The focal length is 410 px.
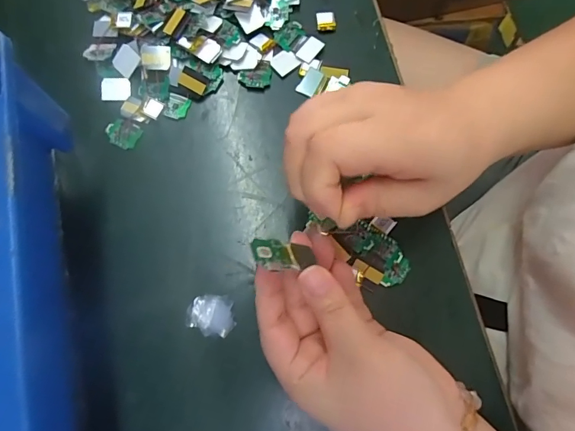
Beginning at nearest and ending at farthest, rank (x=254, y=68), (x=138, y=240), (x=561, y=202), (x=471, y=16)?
(x=561, y=202), (x=138, y=240), (x=254, y=68), (x=471, y=16)

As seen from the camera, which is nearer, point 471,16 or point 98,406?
point 98,406

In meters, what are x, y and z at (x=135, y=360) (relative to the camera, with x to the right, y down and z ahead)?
(-0.103, 0.098, 0.274)

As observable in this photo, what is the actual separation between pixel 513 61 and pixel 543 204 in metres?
0.095

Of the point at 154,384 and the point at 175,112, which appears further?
the point at 175,112

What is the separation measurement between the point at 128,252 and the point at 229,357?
0.104m

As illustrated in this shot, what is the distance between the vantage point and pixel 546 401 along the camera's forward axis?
0.236 metres

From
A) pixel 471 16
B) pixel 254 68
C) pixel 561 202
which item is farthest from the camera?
pixel 471 16

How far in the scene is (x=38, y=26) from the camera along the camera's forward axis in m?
0.326

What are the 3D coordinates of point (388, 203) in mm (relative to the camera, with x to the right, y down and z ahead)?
(52, -6, 217)

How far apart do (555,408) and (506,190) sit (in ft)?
0.590

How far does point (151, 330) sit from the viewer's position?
280mm

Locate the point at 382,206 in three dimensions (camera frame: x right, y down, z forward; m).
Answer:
(0.049, -0.005, 0.217)

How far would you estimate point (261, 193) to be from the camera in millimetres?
307

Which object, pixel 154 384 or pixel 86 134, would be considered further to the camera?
pixel 86 134

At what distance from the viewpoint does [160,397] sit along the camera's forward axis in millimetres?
271

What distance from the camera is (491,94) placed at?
246 millimetres

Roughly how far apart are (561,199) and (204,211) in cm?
23.5

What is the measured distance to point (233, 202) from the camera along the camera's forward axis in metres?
0.308

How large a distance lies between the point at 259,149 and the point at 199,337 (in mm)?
144

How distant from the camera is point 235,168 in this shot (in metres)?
0.313

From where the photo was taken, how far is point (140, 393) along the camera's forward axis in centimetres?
27.1

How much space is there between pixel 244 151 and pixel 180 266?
0.098m
